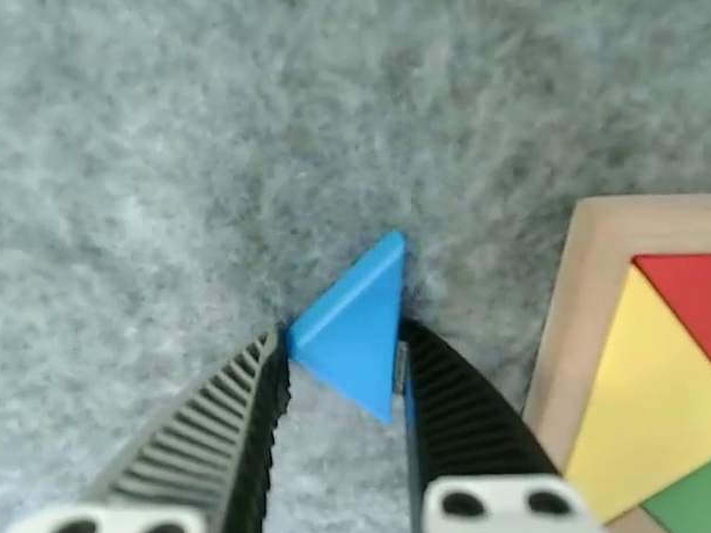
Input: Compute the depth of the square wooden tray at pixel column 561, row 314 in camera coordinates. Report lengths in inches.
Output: approximately 4.5 inches
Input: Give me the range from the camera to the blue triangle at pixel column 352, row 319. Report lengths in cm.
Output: approximately 10.9 centimetres
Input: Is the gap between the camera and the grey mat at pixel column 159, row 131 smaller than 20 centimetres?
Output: yep
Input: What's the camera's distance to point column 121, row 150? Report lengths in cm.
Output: approximately 9.8 centimetres
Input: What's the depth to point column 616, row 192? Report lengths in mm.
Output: approximately 102 millimetres
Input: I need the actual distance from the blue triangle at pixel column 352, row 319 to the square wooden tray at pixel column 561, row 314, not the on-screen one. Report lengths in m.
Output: approximately 0.046 metres
